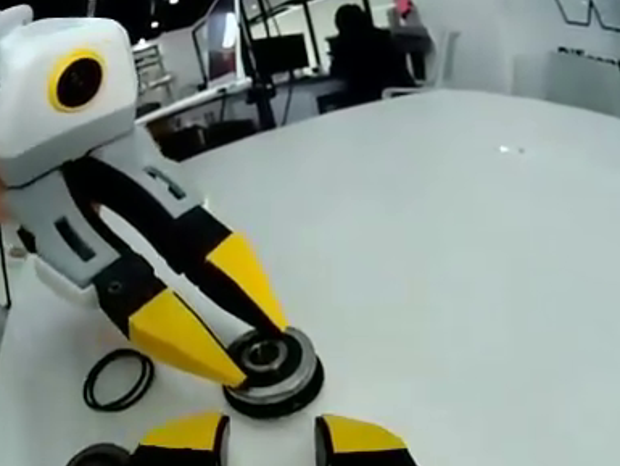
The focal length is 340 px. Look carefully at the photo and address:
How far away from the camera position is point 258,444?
115 mm

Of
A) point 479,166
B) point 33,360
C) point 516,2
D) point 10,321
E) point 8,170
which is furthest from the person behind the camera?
point 516,2

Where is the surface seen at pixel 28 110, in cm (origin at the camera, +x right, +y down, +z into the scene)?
(-10.2, -4.7, 8.8)

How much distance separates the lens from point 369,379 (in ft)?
0.45

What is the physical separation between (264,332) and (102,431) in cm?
9.7

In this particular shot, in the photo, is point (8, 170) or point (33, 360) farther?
point (33, 360)

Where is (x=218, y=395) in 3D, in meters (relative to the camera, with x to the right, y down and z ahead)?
(-0.040, 0.074, 0.138)

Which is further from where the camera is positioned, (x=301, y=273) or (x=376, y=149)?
(x=376, y=149)

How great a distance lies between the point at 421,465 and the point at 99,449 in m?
0.12

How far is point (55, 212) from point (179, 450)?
0.349 feet

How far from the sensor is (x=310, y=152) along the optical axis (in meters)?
0.44

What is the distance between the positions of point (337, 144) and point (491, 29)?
1.58 meters

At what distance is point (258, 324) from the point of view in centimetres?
14.2

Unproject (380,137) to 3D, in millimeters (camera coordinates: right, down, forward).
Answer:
(99, -130, 447)

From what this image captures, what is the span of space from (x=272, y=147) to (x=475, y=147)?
11.30 inches

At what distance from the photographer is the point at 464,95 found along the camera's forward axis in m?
0.68

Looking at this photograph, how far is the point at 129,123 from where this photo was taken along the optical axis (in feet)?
0.47

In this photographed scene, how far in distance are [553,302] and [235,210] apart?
268mm

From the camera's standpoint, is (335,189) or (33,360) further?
(335,189)

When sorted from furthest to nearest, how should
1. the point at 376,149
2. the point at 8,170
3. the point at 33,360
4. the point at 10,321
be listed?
1. the point at 376,149
2. the point at 10,321
3. the point at 33,360
4. the point at 8,170

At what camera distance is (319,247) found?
0.23 meters

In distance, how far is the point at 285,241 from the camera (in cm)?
24.8

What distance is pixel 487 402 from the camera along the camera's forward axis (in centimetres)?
11.3
